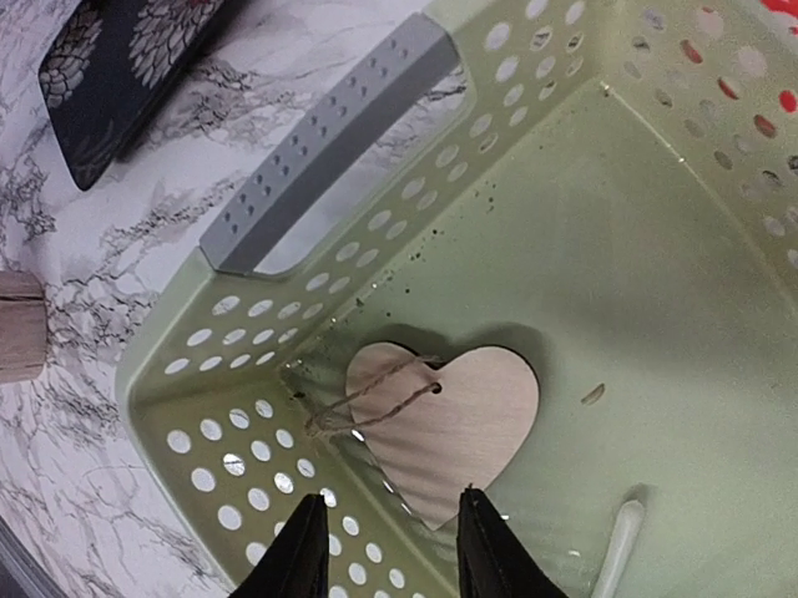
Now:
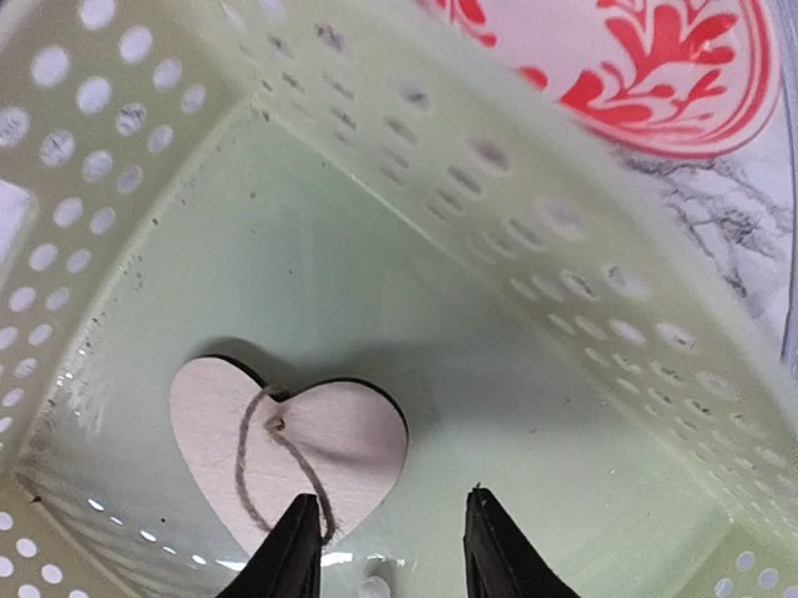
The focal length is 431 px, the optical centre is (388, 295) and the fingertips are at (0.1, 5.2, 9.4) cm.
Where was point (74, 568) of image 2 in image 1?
[325, 468]
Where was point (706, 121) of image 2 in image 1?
out of view
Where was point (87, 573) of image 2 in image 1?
[337, 476]
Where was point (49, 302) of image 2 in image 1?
[390, 231]
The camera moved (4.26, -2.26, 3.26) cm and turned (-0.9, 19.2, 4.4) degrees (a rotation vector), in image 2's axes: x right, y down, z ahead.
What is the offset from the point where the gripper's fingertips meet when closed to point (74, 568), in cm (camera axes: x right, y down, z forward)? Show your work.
Same point in image 1: (325, 468)
Lens distortion: too large to triangulate
Depth: about 12.0 cm
Right of the camera: about -13.1 cm
Down from the camera: about 11.4 cm
From the fingertips = (right, down, depth) - fingertips = (-13.1, 11.4, 12.0) - (0.1, 5.2, 9.4) = (-13.2, 6.2, 2.6) cm
If I closed now, would that point be between the fingertips? no
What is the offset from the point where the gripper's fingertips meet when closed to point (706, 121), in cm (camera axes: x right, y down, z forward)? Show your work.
Same point in image 1: out of view, so can't triangulate
Depth: about 8.9 cm
Right of the camera: about 8.7 cm
Down from the camera: about -4.8 cm
From the fingertips = (right, down, depth) - fingertips = (8.7, -4.8, 8.9) - (0.1, 5.2, 9.4) = (8.6, -10.0, -0.5) cm
If I closed now, would that point be between the fingertips? no
